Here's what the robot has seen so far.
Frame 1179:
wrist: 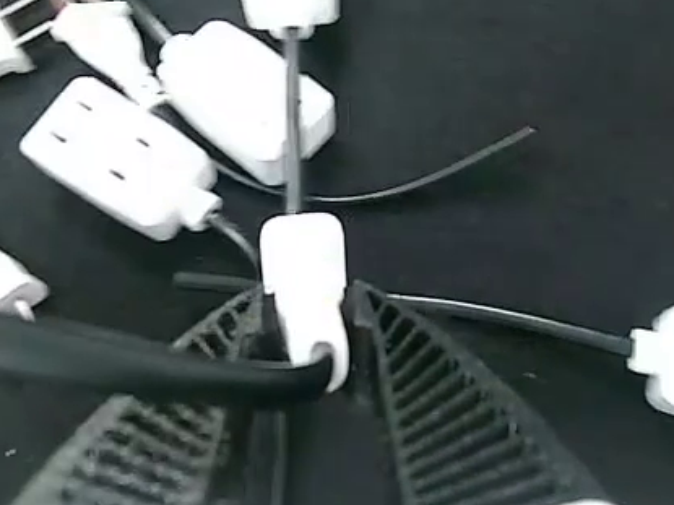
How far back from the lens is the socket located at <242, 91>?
0.213 m
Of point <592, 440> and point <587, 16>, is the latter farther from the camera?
yes
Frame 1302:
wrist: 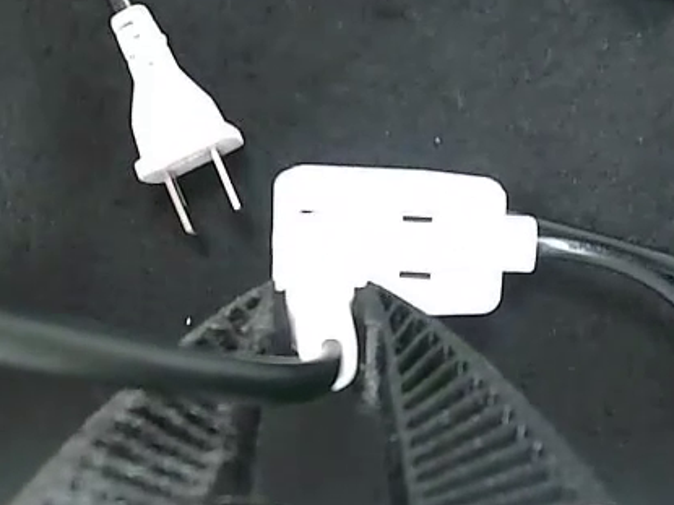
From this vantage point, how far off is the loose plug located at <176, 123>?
0.162 m
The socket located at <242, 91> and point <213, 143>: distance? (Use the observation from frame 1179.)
0.024 m
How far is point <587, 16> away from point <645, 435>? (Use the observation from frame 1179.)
0.131 m
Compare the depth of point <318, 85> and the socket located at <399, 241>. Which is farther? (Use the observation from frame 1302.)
point <318, 85>
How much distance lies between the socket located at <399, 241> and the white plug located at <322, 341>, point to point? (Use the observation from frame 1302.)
0.028 m
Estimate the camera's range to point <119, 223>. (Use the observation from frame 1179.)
0.225 m
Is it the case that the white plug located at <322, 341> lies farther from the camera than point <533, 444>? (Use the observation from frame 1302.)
yes
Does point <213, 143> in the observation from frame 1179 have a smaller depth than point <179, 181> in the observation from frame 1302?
no
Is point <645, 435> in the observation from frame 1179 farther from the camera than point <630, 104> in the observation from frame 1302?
yes
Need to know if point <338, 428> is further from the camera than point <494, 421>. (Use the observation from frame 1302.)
yes
